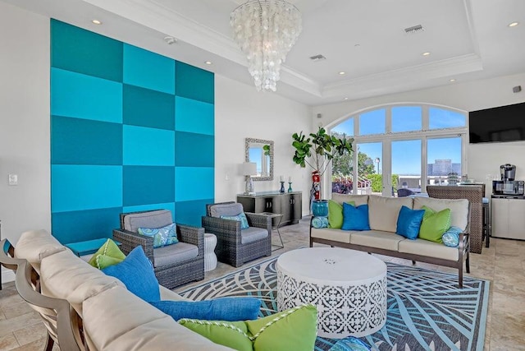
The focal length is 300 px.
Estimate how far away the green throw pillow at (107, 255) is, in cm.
177.9
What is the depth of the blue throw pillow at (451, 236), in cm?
338.7
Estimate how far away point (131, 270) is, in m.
1.581
